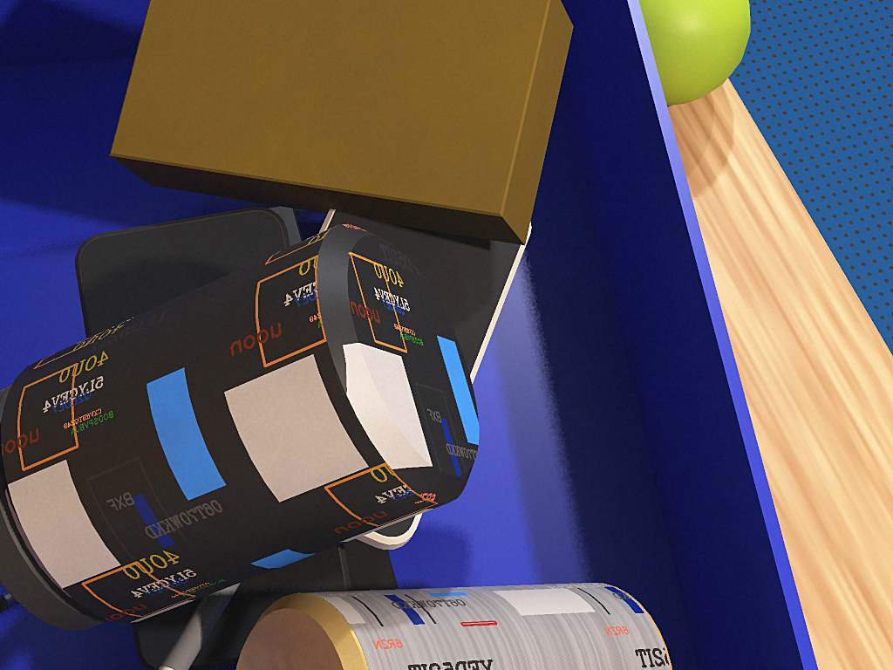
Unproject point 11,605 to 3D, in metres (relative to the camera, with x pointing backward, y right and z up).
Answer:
(-0.660, -0.156, -0.097)

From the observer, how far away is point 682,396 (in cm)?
65.8

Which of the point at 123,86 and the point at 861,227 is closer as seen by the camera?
the point at 123,86

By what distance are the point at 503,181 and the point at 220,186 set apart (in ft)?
0.360

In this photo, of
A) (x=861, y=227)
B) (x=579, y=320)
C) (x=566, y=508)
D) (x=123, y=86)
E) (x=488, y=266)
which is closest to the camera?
(x=488, y=266)

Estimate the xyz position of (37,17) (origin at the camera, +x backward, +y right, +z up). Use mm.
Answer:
(-782, -174, 135)

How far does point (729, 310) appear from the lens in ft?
2.496

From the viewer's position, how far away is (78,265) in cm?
63.3

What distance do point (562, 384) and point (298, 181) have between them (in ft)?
0.539

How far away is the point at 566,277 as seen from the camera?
0.761 meters

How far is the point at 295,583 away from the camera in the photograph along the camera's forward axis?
24.30 inches

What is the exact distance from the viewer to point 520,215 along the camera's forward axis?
62.1 cm

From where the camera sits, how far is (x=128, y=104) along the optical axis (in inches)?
25.30

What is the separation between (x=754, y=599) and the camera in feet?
1.932

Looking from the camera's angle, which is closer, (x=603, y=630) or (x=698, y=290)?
(x=603, y=630)

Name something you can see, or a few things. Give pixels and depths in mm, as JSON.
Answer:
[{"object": "jar", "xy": [232, 433], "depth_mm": 497}]

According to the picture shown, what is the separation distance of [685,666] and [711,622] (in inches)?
1.26

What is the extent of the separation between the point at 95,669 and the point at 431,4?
0.262 m
